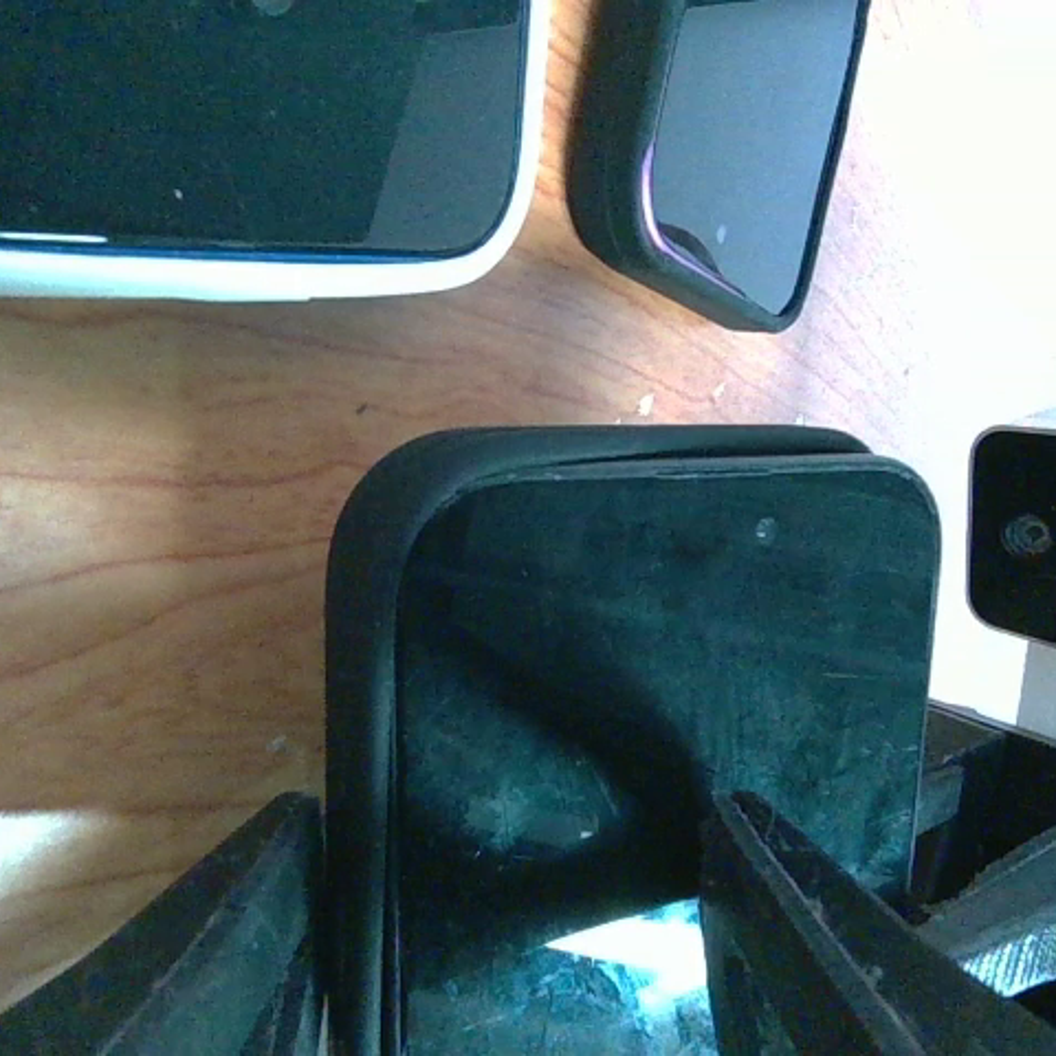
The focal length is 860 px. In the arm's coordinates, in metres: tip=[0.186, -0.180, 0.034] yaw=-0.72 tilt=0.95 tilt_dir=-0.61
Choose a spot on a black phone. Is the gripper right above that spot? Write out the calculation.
Black phone: pixel (716, 100)
Going straight down, the gripper lands at: (517, 845)
Gap right in the image ≈ 0.069 m
Gap up in the image ≈ 0.082 m
Image right, in the arm's axes = (cos(yaw), sin(yaw)) = (cos(-0.72), sin(-0.72)) = (0.752, -0.659)
Image up, in the arm's axes = (-sin(yaw), cos(yaw)) = (0.659, 0.752)
Move = gap right × image right + gap up × image up = 0.069 × (0.752, -0.659) + 0.082 × (0.659, 0.752) = (0.106, 0.016) m
New position = tip + move = (0.186, -0.180) + (0.106, 0.016) = (0.292, -0.164) m
Distance to move = √(0.106² + 0.016²) = 0.107 m
Lined up (within 0.02 m)? 0.107 ≥ 0.02, so no
